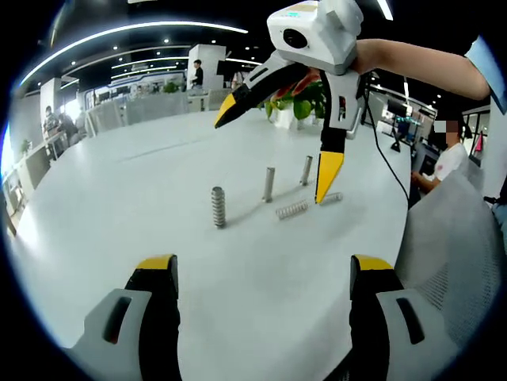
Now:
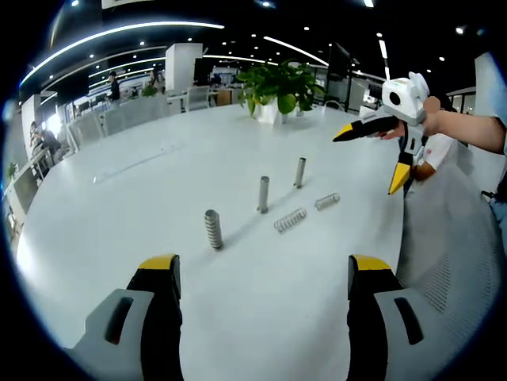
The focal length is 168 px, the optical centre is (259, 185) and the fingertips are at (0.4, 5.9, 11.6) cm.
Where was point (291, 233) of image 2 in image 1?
[291, 222]
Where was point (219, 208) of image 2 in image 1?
[225, 188]
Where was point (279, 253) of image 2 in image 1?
[277, 238]
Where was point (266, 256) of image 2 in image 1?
[265, 239]
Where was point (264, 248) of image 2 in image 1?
[264, 231]
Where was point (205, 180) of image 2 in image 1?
[217, 170]
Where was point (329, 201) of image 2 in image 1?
[332, 199]
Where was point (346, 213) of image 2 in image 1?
[348, 212]
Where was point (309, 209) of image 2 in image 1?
[311, 204]
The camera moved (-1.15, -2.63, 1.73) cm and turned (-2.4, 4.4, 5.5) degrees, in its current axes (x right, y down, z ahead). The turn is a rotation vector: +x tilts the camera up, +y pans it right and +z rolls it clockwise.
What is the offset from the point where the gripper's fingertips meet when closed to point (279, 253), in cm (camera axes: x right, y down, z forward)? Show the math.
Match in image 1: (277, 238)
Lens distortion: too large to triangulate
Depth by eye: about 19.5 cm
Right of the camera: about 2.4 cm
Down from the camera: about 8.4 cm
Offset = (right, down, depth) - fingertips = (2.4, 8.4, 19.5) - (0.4, 5.9, 11.6) = (2.0, 2.5, 7.9) cm
Is that point where the fingertips would close? no
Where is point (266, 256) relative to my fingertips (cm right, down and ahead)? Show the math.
Match in image 1: (265, 239)
Lens distortion: too large to triangulate
Depth by eye: about 19.0 cm
Right of the camera: about 0.8 cm
Down from the camera: about 8.6 cm
Offset = (right, down, depth) - fingertips = (0.8, 8.6, 19.0) - (0.4, 5.9, 11.6) = (0.4, 2.7, 7.4) cm
Is that point where the fingertips would close? no
